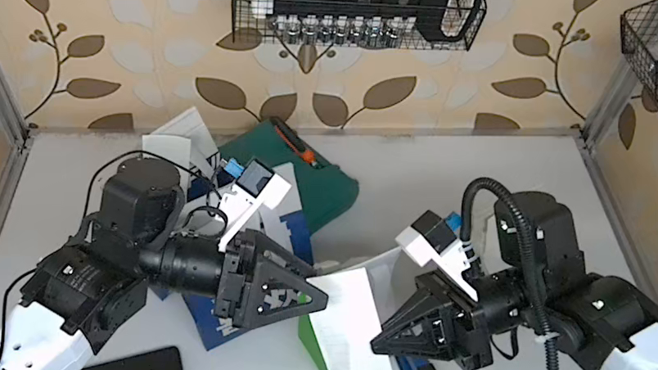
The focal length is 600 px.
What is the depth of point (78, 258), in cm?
52.1
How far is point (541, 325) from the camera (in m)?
0.538
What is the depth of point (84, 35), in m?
1.092
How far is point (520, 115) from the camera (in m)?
1.247
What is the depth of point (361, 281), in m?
0.594
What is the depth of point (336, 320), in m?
0.611
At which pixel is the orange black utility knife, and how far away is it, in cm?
(280, 126), 110.2 cm
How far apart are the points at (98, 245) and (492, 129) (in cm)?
96.1
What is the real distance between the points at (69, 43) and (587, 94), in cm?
99.6
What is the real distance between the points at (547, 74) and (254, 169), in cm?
83.9
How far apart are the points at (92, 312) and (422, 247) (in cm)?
30.3
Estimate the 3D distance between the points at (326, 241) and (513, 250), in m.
0.515
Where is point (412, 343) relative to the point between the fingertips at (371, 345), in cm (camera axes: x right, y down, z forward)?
4.3, 0.0, 0.9
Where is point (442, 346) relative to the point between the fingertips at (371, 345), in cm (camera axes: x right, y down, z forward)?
6.8, -0.2, -1.0
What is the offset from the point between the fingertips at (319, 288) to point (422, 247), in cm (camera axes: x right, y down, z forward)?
9.5, -4.3, -2.6
